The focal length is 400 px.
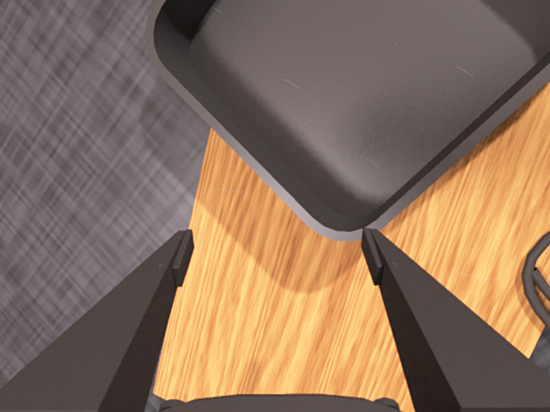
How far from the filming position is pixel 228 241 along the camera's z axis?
0.285 meters

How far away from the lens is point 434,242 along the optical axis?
0.797 feet

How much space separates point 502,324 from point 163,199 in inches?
9.40

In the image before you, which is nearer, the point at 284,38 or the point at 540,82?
the point at 540,82

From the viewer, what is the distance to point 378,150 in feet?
0.790

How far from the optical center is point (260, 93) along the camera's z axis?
10.11 inches

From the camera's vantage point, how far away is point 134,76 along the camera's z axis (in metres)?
0.286

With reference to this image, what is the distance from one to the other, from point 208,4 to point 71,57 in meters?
0.121

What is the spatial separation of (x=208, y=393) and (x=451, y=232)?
21.8 cm

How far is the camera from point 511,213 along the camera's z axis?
228 millimetres

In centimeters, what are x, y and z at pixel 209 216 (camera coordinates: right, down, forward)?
(-4.7, 0.8, 28.6)

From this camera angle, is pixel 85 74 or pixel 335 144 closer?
pixel 335 144

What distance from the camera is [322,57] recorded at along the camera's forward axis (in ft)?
0.792

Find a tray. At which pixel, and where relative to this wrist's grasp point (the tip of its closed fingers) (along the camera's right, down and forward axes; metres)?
[351,91], offset (0.045, -0.081, 0.094)

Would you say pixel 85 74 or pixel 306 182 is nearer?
pixel 306 182

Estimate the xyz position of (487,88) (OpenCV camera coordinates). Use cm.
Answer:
(11.6, -6.4, 21.8)

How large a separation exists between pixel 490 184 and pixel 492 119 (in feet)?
0.191

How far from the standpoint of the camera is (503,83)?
216mm
